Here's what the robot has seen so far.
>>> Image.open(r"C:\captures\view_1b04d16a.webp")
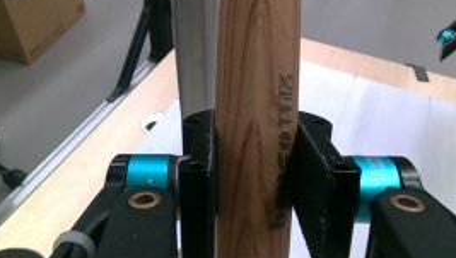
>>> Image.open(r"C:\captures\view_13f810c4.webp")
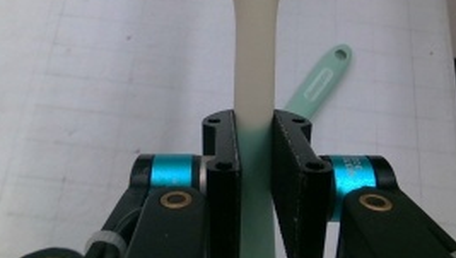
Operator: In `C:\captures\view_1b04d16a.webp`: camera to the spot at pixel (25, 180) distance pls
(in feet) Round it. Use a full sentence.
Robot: From where the picture was taken, the spot at pixel (25, 180) is about 4 feet away.
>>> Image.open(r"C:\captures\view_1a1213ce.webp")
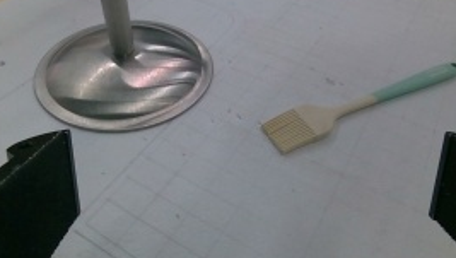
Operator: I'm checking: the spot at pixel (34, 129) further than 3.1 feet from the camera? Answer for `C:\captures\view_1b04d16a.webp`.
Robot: yes
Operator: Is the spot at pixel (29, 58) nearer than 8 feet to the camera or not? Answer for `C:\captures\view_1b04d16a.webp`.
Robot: yes
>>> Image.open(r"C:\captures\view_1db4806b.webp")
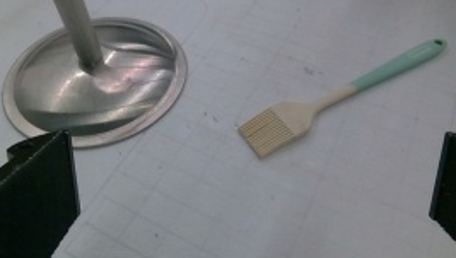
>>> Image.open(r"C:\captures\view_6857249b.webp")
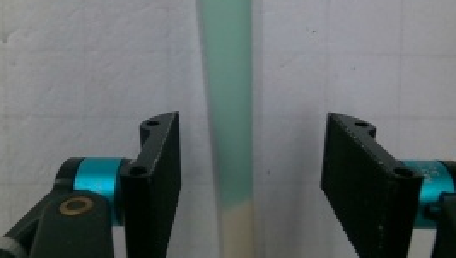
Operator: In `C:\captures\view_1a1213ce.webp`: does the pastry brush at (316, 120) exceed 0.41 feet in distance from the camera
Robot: yes
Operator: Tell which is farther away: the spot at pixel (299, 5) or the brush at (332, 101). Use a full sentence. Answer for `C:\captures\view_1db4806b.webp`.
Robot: Out of the spot at pixel (299, 5) and the brush at (332, 101), the one further from the camera is the spot at pixel (299, 5).
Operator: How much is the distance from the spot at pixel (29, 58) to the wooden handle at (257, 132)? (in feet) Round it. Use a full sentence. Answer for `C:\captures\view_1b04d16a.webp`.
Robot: A straight line from the spot at pixel (29, 58) to the wooden handle at (257, 132) would be 6 feet long.
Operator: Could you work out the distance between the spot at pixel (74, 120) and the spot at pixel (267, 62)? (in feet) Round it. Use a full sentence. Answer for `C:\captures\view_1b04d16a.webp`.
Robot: The Euclidean distance from the spot at pixel (74, 120) to the spot at pixel (267, 62) measures 5 feet.
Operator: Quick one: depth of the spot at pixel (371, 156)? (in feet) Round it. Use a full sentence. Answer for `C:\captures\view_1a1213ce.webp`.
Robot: Along the camera's viewing axis, the spot at pixel (371, 156) is 1 foot out.
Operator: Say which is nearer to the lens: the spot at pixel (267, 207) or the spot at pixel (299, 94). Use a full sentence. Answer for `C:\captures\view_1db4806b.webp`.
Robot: Of the two, the spot at pixel (267, 207) and the spot at pixel (299, 94), the one nearest the camera is the spot at pixel (267, 207).
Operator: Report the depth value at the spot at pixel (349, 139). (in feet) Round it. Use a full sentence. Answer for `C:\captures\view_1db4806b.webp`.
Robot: The camera is separated from the spot at pixel (349, 139) by 1 foot.
